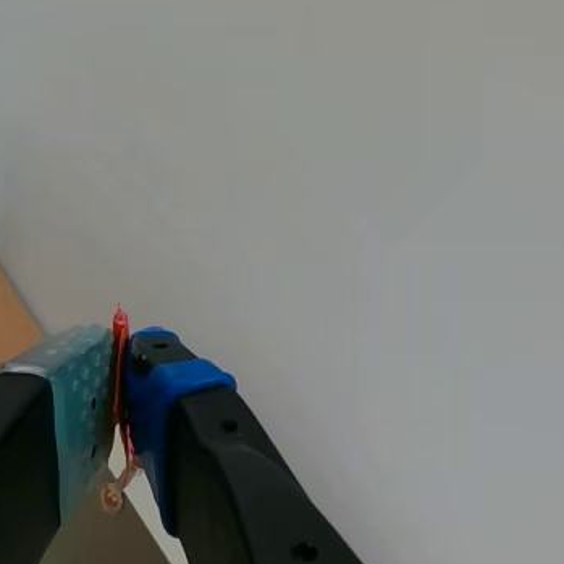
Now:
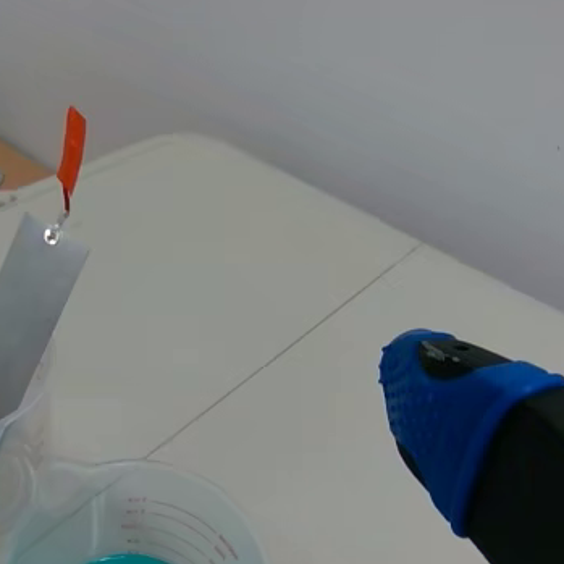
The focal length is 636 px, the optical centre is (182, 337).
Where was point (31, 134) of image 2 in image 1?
[26, 274]
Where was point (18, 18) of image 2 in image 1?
[56, 181]
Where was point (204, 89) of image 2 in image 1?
[195, 328]
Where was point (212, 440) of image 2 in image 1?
out of view
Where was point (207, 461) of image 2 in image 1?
out of view
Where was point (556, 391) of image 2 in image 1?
on the gripper
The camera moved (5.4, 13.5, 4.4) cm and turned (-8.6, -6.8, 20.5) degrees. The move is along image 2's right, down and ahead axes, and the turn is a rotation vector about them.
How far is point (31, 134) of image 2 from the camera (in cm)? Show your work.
Match in image 1: (26, 274)
Lens distortion: small
Without the rotation = (26, 274) rotated by (8.6, 6.8, -20.5) degrees = (72, 226)
Shift in y = 226 - 134 = 92 px
Pixels from centre = 226 - 337 = -111 px
Depth = (focal length * move down - pixels from centre * move ahead) / shift = (636 * 13.5 - (-111) * 4.4) / 92 = (8586 - (-488.4)) / 92 = 9074.4 / 92 = 98.6 cm
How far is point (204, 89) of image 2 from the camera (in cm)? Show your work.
Match in image 1: (195, 328)
Lens distortion: small
Without the rotation = (195, 328) rotated by (8.6, 6.8, -20.5) degrees = (249, 215)
Shift in y = 215 - 89 = 126 px
Pixels from centre = 215 - 337 = -122 px
Depth = (focal length * move down - pixels from centre * move ahead) / shift = (636 * 13.5 - (-122) * 4.4) / 126 = (8586 - (-536.8)) / 126 = 9122.8 / 126 = 72.4 cm
